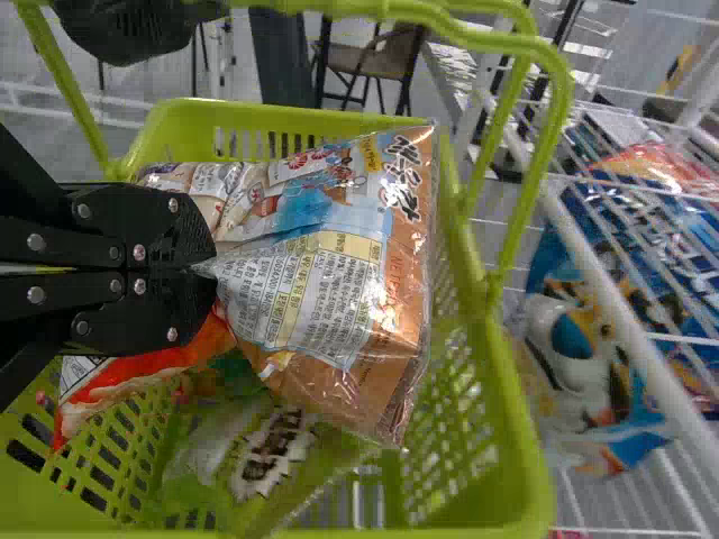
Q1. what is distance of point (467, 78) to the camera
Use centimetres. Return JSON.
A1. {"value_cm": 357.5}

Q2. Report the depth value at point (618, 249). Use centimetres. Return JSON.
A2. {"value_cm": 40.2}

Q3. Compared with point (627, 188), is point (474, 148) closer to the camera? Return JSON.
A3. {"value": false}

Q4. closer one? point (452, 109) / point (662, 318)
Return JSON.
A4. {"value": "point (662, 318)"}

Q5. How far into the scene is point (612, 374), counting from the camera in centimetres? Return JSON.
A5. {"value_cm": 39.5}

